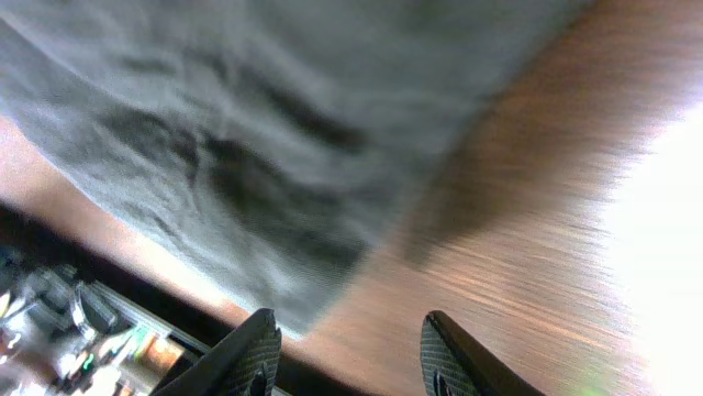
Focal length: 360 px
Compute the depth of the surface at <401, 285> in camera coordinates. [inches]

4.5 in

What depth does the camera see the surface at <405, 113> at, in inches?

2.9 in

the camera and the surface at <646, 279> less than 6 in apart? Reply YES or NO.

YES

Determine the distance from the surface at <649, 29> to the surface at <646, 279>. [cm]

5.0 cm

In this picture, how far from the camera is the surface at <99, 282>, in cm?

29.4 cm

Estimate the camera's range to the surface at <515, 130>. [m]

0.064 m

